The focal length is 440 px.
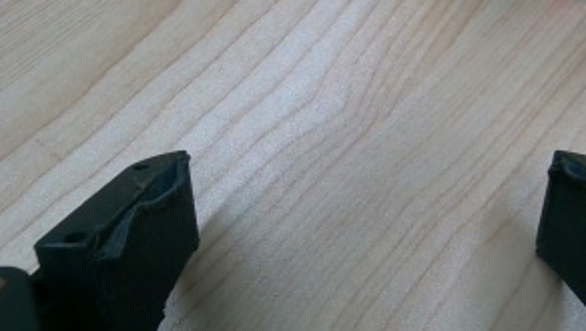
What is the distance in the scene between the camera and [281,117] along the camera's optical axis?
0.116 m

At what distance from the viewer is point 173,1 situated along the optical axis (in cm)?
13.9

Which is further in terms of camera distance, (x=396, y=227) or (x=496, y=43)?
(x=496, y=43)

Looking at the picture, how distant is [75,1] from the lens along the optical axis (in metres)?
0.142

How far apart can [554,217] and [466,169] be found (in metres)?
0.027

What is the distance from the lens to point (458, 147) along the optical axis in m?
0.108

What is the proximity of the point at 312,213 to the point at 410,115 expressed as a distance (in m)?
0.038

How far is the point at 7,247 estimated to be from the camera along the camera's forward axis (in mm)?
106

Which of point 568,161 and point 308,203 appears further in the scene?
point 308,203

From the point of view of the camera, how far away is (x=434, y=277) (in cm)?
9.3

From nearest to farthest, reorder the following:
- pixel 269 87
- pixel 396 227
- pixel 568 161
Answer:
pixel 568 161 → pixel 396 227 → pixel 269 87

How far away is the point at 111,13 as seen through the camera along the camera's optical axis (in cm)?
13.9

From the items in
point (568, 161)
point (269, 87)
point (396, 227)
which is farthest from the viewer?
point (269, 87)

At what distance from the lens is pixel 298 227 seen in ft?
0.334

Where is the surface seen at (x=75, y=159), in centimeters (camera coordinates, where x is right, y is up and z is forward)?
(-5.4, 0.1, 11.6)

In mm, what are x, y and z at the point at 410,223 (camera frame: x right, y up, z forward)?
(28, -14, 100)

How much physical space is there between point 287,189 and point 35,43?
0.290 feet

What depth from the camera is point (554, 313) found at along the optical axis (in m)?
0.087

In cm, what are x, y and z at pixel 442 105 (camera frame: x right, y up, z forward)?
(4.0, 1.6, 11.4)

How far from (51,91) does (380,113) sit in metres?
0.090

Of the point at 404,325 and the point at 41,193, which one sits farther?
the point at 41,193

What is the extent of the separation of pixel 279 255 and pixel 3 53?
10.1cm

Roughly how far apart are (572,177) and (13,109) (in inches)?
5.37
